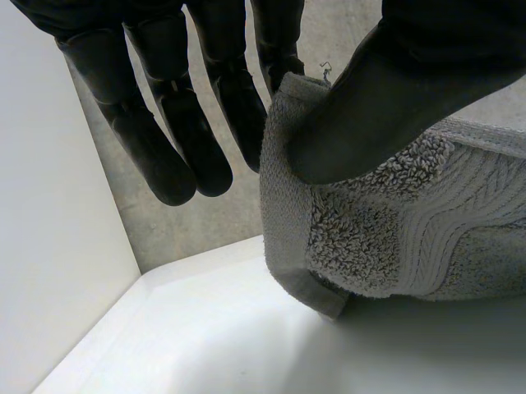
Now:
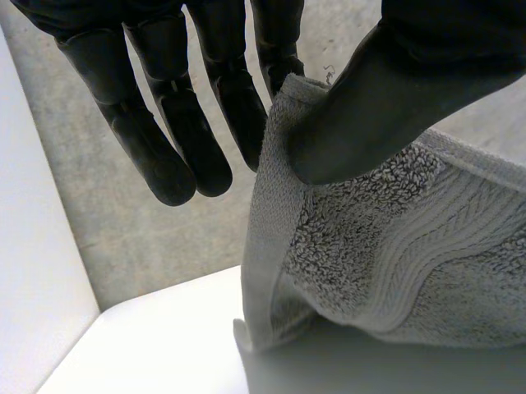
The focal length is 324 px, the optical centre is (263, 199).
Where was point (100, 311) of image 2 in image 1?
[141, 273]
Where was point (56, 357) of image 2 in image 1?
[99, 310]
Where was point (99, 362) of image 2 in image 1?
[141, 315]
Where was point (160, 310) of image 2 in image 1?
[201, 270]
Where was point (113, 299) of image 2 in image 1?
[154, 262]
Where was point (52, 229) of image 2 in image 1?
[92, 186]
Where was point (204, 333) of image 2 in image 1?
[249, 288]
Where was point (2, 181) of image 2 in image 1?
[42, 131]
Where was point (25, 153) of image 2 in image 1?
[64, 108]
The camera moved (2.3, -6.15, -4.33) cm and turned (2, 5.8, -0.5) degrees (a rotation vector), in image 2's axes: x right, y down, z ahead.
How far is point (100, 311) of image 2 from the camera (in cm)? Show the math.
Same point in image 1: (141, 273)
Lens distortion: small
Corrected for the turn = (141, 273) rotated by (-2, -5.8, 0.5) degrees = (100, 287)
Parallax in y = 287 - 311 = -24 px
Pixels from centre = 287 - 199 = 88 px
Depth = (focal length × move down - pixels from centre × move ahead) / parallax = (324 × (-6.15) - 88 × (-4.33)) / (-24) = (-1992.6 - (-381.04)) / (-24) = -1611.56 / (-24) = 67.1 cm
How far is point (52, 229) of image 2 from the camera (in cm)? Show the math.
Same point in image 1: (92, 186)
Lens distortion: small
Corrected for the turn = (92, 186) rotated by (-2, -5.8, 0.5) degrees = (48, 195)
Parallax in y = 195 - 229 = -34 px
Pixels from centre = 195 - 199 = -4 px
Depth = (focal length × move down - pixels from centre × move ahead) / parallax = (324 × (-6.15) - (-4) × (-4.33)) / (-34) = (-1992.6 - 17.32) / (-34) = -2009.92 / (-34) = 59.1 cm
